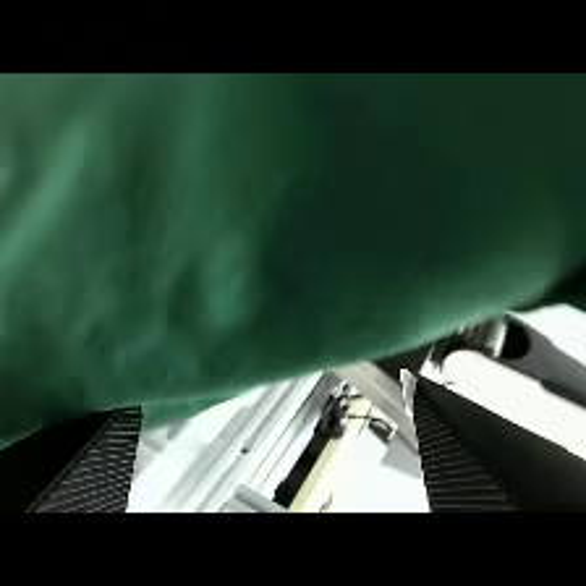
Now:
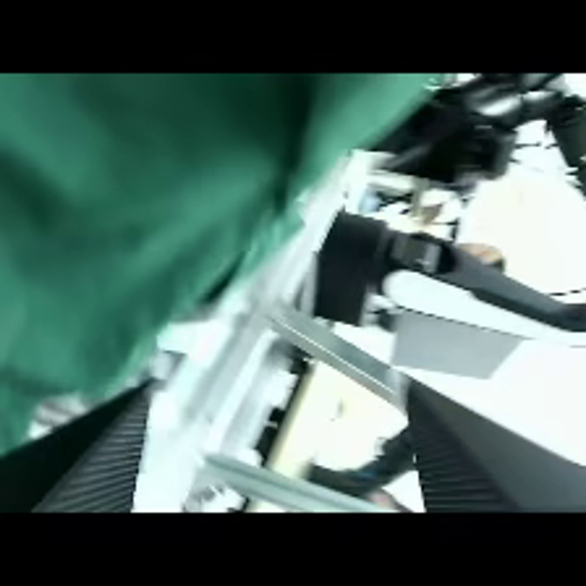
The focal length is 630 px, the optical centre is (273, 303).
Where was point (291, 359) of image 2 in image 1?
[320, 416]
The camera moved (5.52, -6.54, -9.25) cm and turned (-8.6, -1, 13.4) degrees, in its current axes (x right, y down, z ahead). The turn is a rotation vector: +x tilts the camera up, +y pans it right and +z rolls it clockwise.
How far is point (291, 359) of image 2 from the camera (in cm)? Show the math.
Same point in image 1: (320, 416)
Lens distortion: small
With the camera's turn undone = (320, 416) rotated by (8.6, 1, -13.4) degrees = (344, 306)
Parallax in x = 344 - 291 = 53 px
Pixels from centre = 344 - 273 = 71 px
Depth = (focal length * move right - pixels from centre * move ahead) / parallax = (630 * 5.52 - 71 * (-9.25)) / 53 = (3477.6 - (-656.75)) / 53 = 4134.35 / 53 = 78.0 cm
